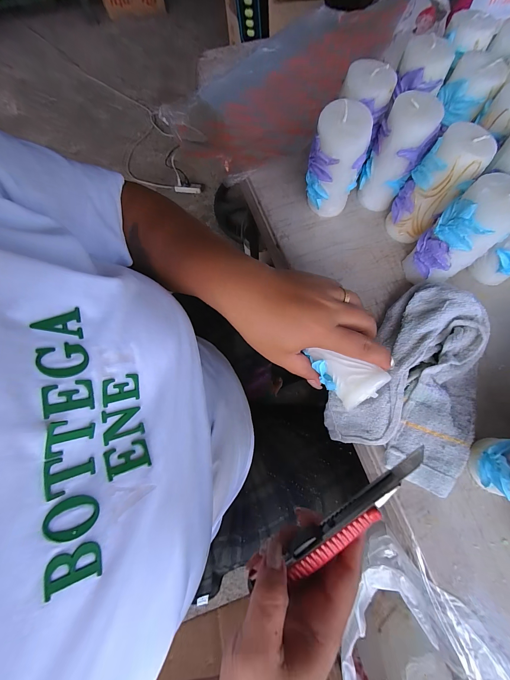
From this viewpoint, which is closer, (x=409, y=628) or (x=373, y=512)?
(x=373, y=512)

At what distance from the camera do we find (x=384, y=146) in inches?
10.50

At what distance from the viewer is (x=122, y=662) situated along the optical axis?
0.501 feet

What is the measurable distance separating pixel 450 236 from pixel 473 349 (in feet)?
0.346

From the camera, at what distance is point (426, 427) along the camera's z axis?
0.249m

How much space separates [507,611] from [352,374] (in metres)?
0.232

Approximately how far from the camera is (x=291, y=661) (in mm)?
164

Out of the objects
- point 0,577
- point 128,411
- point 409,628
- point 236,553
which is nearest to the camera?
point 0,577

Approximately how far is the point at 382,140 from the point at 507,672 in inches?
18.24

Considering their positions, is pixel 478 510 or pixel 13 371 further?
pixel 478 510

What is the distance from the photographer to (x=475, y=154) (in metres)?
0.219

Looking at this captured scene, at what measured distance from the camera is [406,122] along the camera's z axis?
0.246 meters

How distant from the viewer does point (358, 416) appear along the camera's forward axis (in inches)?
10.37

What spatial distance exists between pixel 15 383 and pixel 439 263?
12.95 inches

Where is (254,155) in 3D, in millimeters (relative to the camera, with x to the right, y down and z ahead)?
(3, -248, 372)

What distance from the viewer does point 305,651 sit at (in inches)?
6.54

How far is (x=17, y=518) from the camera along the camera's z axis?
0.135 m

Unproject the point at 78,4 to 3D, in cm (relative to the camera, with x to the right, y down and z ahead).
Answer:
(-95.6, -185.6, 159.2)

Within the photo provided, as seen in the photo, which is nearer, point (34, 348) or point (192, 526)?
point (34, 348)

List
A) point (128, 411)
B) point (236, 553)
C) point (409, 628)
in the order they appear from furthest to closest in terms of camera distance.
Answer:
point (409, 628)
point (236, 553)
point (128, 411)

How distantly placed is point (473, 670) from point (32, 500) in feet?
1.121

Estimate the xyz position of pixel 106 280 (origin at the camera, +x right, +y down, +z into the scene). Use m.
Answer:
(-0.091, -0.039, 0.186)

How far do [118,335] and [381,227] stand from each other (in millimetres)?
312
